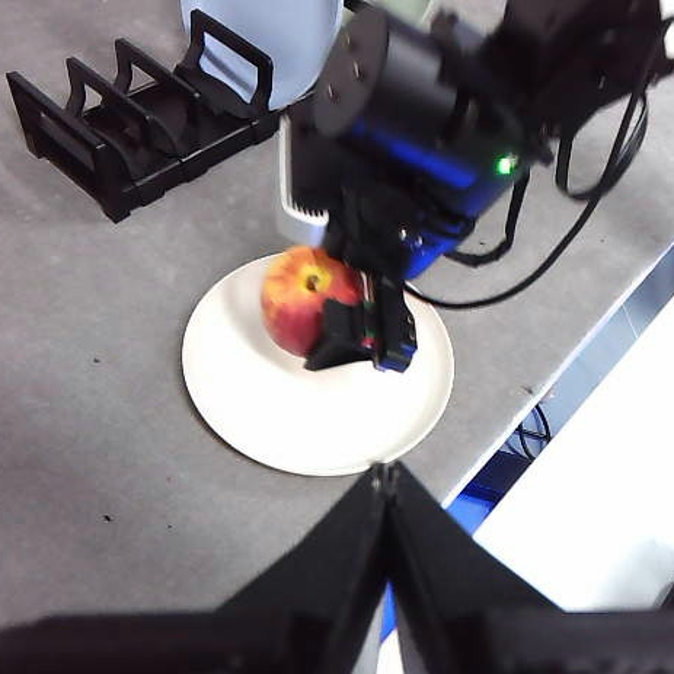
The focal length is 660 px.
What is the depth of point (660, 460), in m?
0.50
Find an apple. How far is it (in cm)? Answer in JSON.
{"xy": [306, 277], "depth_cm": 42.2}
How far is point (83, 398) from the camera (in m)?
0.46
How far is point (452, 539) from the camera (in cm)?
9.6
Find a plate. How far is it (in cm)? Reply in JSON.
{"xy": [338, 421], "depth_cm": 47.4}
